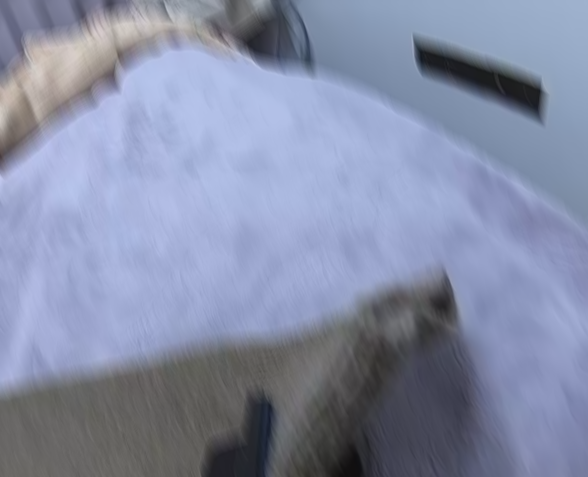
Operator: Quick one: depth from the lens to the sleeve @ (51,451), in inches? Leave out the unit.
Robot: 5.5
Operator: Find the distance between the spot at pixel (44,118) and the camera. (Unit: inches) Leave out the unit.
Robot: 19.1
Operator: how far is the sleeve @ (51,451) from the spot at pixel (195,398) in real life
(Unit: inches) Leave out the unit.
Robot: 2.8
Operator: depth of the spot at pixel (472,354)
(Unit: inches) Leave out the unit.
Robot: 5.5
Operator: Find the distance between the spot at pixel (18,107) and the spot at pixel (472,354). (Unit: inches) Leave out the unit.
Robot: 22.7
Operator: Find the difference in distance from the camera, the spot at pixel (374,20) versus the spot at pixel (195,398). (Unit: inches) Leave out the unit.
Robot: 40.2
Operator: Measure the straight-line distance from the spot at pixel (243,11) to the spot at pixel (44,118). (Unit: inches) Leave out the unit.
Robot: 48.0
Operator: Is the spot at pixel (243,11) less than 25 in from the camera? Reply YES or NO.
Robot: NO
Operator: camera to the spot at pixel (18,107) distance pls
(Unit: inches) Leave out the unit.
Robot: 17.9
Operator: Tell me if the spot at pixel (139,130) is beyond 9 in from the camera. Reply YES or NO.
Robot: YES
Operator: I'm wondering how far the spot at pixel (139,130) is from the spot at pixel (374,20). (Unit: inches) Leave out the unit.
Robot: 42.8
